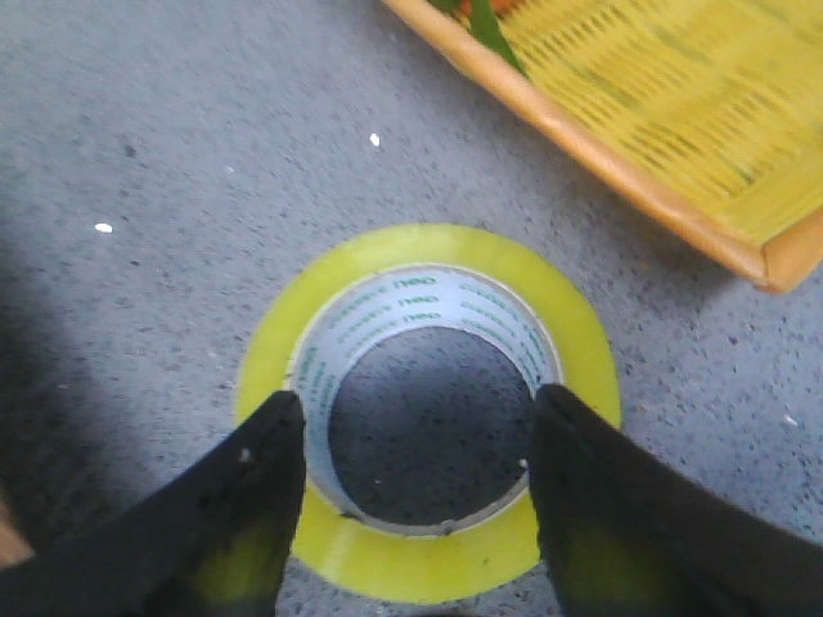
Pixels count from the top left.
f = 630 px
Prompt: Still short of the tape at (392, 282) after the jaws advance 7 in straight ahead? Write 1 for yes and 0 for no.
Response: 0

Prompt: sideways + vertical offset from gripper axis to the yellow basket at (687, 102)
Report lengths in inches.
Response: right by 4.6 in, then up by 1.9 in

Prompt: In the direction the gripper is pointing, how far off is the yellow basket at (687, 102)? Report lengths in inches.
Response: about 6.8 in

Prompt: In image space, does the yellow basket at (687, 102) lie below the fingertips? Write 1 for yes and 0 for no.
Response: 0

